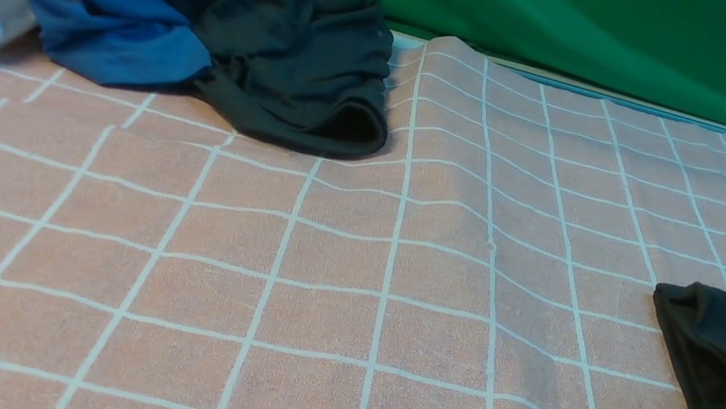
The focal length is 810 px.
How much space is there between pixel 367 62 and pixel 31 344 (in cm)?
34.2

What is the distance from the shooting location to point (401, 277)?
38.2cm

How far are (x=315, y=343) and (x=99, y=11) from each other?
0.965 feet

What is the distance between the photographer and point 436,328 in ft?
1.165

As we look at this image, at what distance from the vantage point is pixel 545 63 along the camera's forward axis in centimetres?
68.5

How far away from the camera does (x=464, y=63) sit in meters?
0.630

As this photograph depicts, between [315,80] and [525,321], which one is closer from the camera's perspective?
[525,321]

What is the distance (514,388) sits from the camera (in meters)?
0.332

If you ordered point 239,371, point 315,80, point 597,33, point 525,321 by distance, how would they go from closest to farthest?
point 239,371 < point 525,321 < point 315,80 < point 597,33

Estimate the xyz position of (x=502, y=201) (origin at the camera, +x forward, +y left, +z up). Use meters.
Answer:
(0.471, -0.081, 0.002)

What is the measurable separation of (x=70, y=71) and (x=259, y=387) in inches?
11.80

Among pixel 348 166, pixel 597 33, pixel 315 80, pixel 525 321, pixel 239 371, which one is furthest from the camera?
pixel 597 33

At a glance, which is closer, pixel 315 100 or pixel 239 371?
pixel 239 371

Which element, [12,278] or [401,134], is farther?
[401,134]

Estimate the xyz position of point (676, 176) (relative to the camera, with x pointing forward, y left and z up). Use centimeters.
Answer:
(56.7, -22.2, 2.0)

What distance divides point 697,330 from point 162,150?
0.933 feet

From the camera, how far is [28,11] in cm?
53.3

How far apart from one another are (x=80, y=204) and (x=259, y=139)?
0.120 meters

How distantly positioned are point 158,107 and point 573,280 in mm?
260

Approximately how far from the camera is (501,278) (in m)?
0.400

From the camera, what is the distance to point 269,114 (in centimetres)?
50.2

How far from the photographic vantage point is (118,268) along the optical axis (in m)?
0.354

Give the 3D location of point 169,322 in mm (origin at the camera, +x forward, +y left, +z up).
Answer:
(331, 77, -47)
